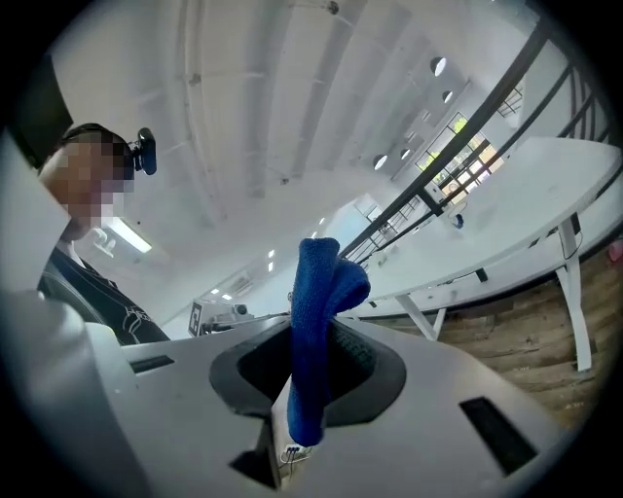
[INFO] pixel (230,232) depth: 359.4 cm
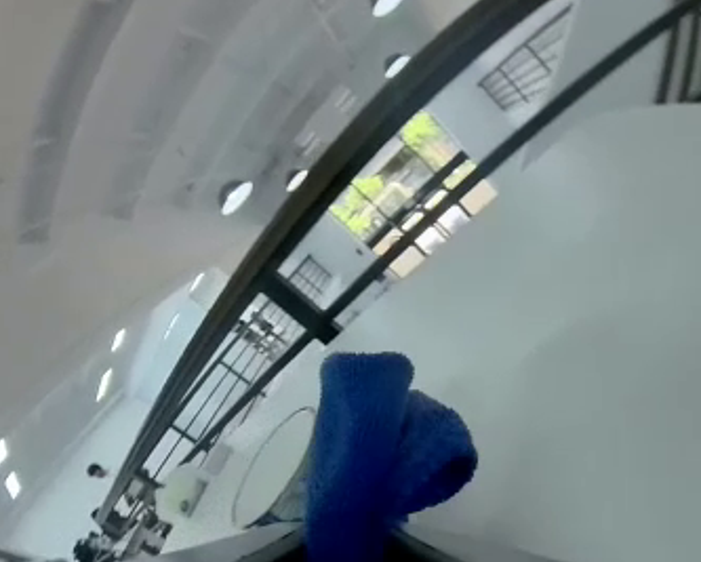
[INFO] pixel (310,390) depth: 62.3 cm
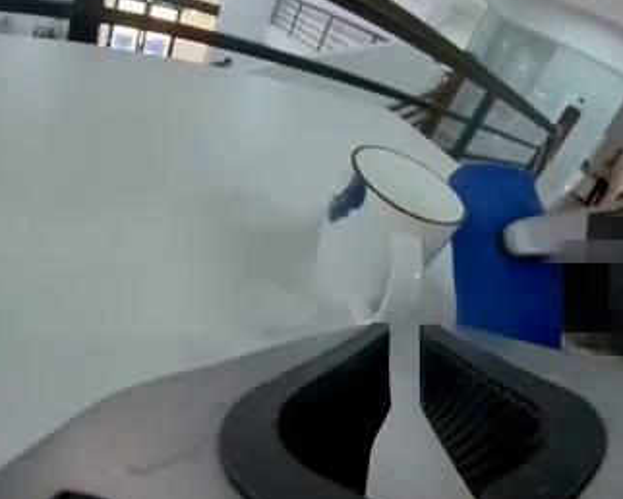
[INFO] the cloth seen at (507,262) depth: 16.1 cm
